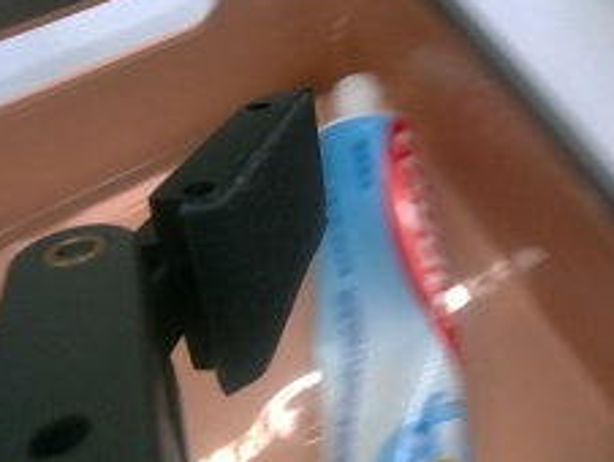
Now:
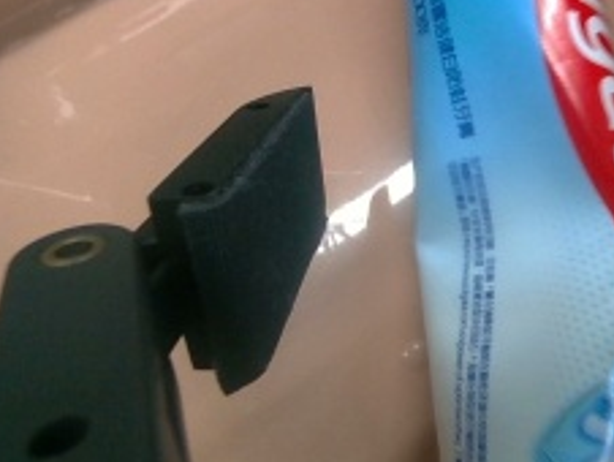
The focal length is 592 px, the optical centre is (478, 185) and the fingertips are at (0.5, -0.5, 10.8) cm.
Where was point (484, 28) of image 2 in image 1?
[355, 211]
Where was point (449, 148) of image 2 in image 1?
[336, 283]
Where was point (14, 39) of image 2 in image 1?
[51, 221]
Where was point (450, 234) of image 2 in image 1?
[333, 339]
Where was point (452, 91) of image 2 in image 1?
[336, 248]
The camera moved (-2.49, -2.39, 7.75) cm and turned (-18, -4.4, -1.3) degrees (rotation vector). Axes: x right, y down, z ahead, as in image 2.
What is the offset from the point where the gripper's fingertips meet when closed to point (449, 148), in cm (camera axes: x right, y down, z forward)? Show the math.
Match in image 1: (336, 283)
Lens distortion: small
Without the rotation = (336, 283) rotated by (18, 4.4, 1.3) degrees = (384, 93)
Parallax in x = 384 - 449 = -65 px
Pixels from centre = 384 - 478 = -94 px
Depth = (focal length * move right - pixels from centre * move ahead) / parallax = (592 * (-2.49) - (-94) * 7.75) / (-65) = (-1474.08 - (-728.5)) / (-65) = -745.58 / (-65) = 11.5 cm
Right of the camera = (x - centre x) * depth / focal length = (449 - 478) * 11.5 / 592 = -0.6 cm
Down from the camera = (y - centre y) * depth / focal length = (148 - 185) * 11.5 / 592 = -0.7 cm
Offset = (right, down, depth) - fingertips = (-0.6, -0.7, 11.5) - (0.5, -0.5, 10.8) = (-1.1, -0.2, 0.7) cm
Would the fingertips close on that exact spot? maybe
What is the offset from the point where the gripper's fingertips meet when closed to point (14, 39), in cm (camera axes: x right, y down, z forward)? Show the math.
Match in image 1: (51, 221)
Lens distortion: small
Without the rotation = (51, 221) rotated by (18, 4.4, 1.3) degrees = (106, 25)
Parallax in x = 106 - 14 = 92 px
Pixels from centre = 106 - 478 = -372 px
Depth = (focal length * move right - pixels from centre * move ahead) / parallax = (592 * (-2.49) - (-372) * 7.75) / 92 = (-1474.08 - (-2883)) / 92 = 1408.92 / 92 = 15.3 cm
Right of the camera = (x - centre x) * depth / focal length = (14 - 478) * 15.3 / 592 = -12.0 cm
Down from the camera = (y - centre y) * depth / focal length = (39 - 185) * 15.3 / 592 = -3.8 cm
Offset = (right, down, depth) - fingertips = (-12.0, -3.8, 15.3) - (0.5, -0.5, 10.8) = (-12.5, -3.3, 4.5) cm
Would the fingertips close on that exact spot? no
